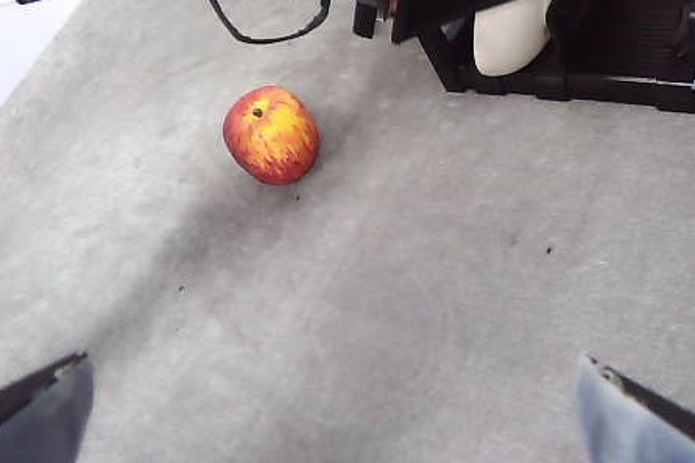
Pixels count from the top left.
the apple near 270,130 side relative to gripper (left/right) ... left
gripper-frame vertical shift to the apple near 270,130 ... 45 mm down
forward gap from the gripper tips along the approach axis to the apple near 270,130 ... 410 mm
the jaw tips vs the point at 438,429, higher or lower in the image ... higher
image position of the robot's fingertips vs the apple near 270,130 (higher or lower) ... lower
